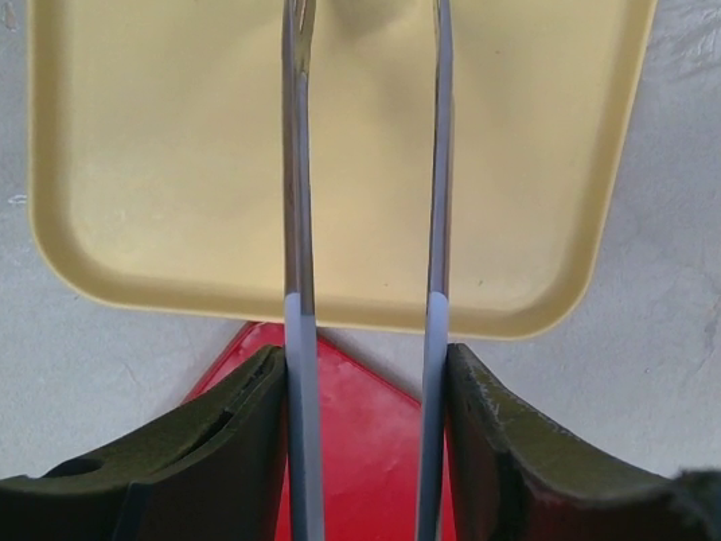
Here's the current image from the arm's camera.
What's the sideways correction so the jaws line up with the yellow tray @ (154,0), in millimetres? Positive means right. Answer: -79
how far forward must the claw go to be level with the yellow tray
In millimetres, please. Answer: 124
